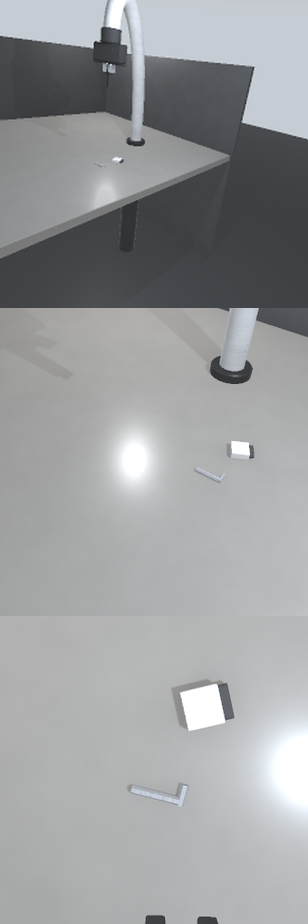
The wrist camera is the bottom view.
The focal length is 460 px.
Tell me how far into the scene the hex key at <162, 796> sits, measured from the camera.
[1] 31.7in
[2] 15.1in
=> [2] 15.1in
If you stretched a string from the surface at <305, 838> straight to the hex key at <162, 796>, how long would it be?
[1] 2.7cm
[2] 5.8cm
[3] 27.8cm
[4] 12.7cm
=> [4] 12.7cm
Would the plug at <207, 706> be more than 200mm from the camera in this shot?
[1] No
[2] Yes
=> [2] Yes
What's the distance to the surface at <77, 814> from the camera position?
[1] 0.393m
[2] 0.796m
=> [1] 0.393m
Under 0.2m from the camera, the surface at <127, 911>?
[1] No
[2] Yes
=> [1] No
